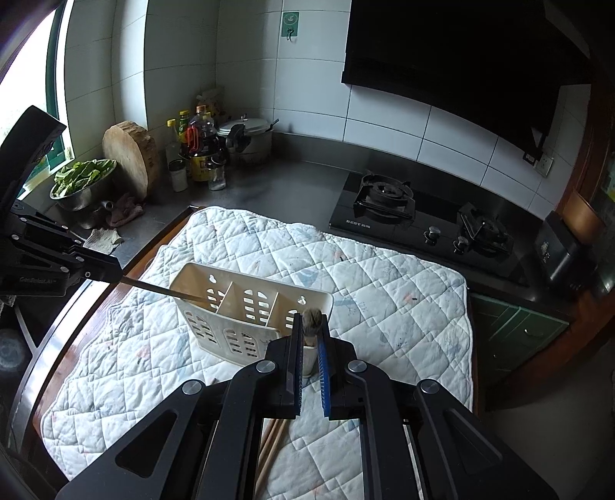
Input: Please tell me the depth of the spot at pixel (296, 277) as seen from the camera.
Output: around 480 mm
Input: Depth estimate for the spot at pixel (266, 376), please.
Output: around 74 mm
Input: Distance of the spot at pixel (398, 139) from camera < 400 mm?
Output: nope
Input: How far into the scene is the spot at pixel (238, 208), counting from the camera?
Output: around 690 mm
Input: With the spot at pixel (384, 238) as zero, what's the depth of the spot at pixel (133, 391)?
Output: around -382 mm
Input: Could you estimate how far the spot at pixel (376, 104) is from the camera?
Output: around 772 mm
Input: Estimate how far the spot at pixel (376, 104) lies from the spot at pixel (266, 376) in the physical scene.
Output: around 1014 mm
